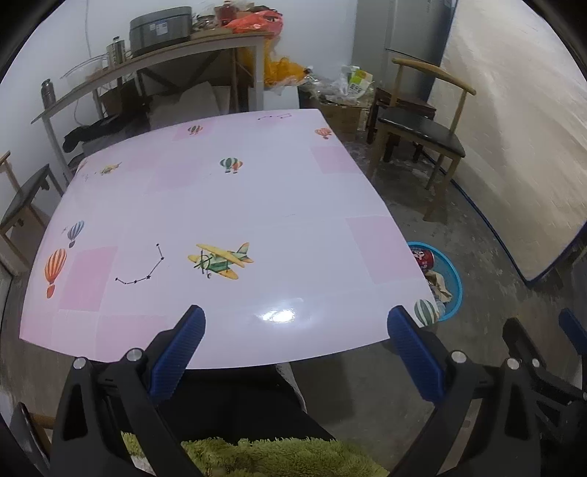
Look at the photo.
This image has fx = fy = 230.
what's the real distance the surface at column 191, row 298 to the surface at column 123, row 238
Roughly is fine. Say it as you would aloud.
fifteen centimetres
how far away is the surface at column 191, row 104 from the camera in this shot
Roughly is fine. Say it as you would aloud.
one hundred four centimetres
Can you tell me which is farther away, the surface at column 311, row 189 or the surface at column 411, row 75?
the surface at column 411, row 75
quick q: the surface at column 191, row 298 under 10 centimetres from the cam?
nope
